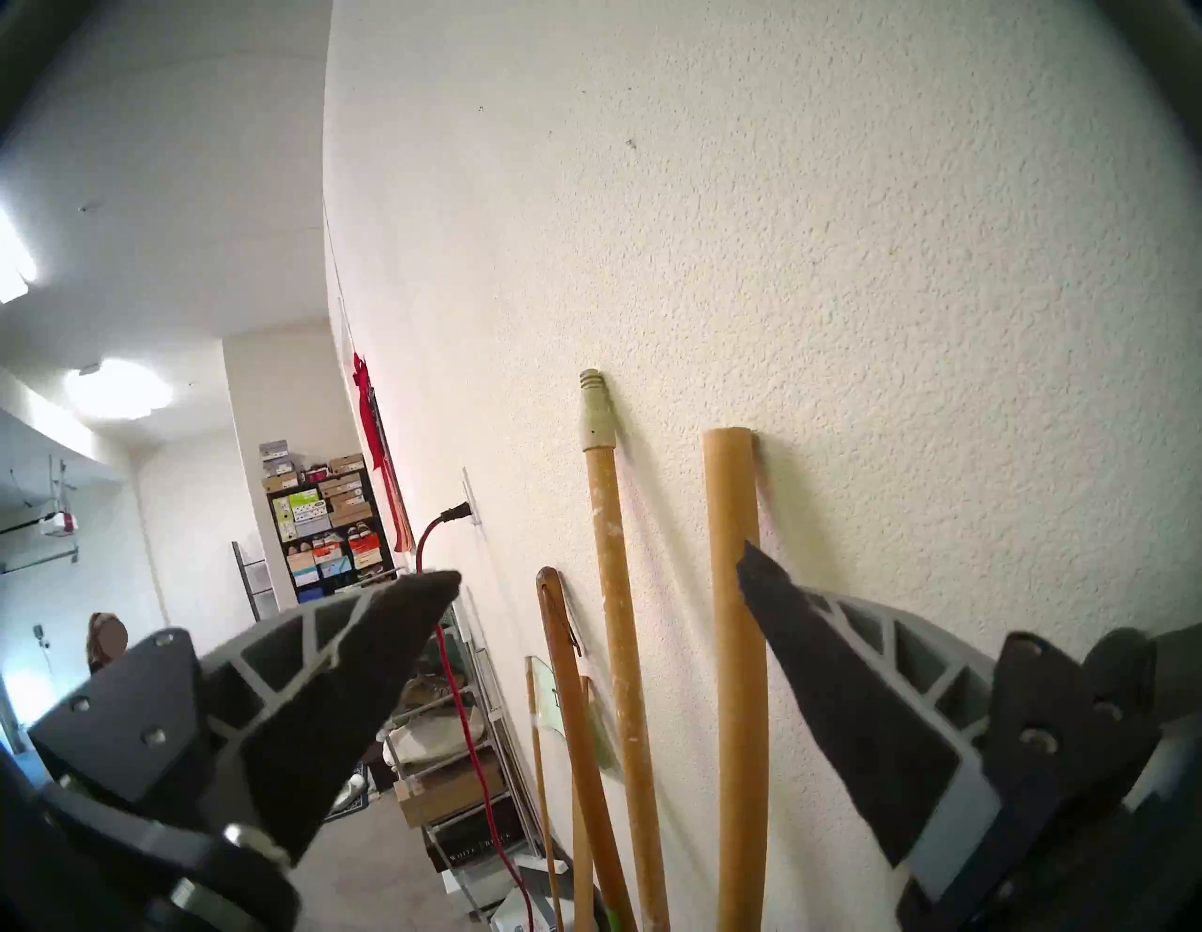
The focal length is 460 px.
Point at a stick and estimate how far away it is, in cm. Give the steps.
Pixel: (724, 448)
Edge pixels: (717, 680), (766, 678)
Size in pixels = √((766 − 717)² + (680 − 678)²) = 49 px
Real size ≈ 2.8 cm
Depth = focal length × real size ÷ size in pixels = 460 × 2.8 ÷ 49 = 26.3 cm
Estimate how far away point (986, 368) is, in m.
0.17
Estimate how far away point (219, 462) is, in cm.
470.1
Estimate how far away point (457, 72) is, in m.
0.52
